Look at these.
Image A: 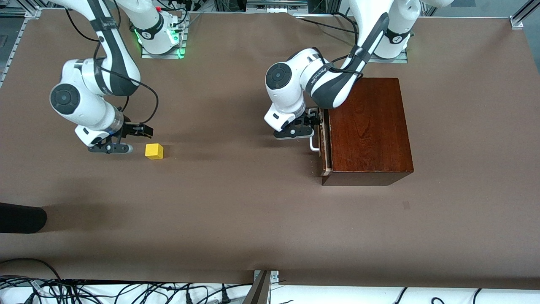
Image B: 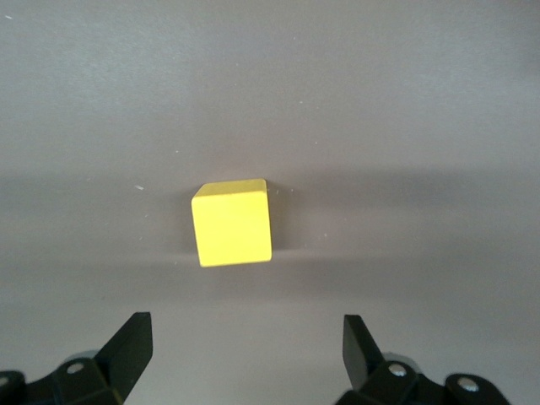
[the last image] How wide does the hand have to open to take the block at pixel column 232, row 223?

The physical width of the block at pixel column 232, row 223 comes out to 5.1 cm.

